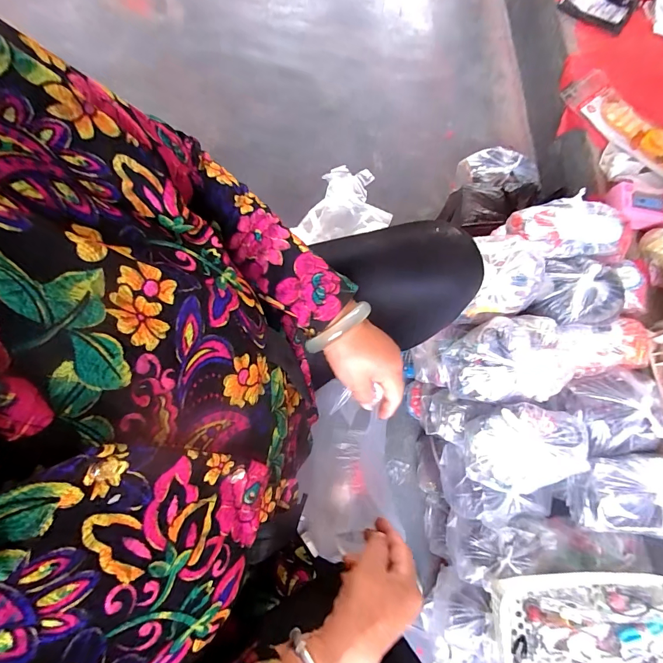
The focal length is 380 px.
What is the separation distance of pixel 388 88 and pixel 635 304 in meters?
0.820

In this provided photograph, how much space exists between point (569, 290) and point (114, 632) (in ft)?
2.259

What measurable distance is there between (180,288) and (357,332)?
183mm

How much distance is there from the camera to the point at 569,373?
60.4 centimetres

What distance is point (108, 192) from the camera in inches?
8.39

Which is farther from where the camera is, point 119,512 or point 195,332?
point 195,332

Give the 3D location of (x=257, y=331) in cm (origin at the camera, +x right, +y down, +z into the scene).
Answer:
(-5.4, 0.0, 28.0)

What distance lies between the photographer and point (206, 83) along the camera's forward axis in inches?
45.54

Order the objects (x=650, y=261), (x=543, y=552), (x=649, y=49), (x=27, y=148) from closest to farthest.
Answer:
1. (x=27, y=148)
2. (x=543, y=552)
3. (x=650, y=261)
4. (x=649, y=49)

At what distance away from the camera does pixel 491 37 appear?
3.799 ft

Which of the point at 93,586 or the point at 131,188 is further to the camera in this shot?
the point at 131,188

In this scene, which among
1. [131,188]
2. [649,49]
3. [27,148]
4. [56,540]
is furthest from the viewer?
[649,49]

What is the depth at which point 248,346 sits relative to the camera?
0.869 ft

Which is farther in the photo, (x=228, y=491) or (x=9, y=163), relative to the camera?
(x=228, y=491)

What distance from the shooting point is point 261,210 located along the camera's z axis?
365 millimetres

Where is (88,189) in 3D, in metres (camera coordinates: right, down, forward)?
(-0.128, -0.075, 0.202)

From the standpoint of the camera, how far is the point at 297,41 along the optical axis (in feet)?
3.655

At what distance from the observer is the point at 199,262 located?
0.833 ft

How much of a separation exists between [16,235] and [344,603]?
0.331m

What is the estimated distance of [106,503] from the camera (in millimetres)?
176

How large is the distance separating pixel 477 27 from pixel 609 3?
419mm

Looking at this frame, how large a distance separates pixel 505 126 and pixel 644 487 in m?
0.885

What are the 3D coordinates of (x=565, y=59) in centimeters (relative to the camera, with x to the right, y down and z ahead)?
(51.9, -60.2, 84.9)
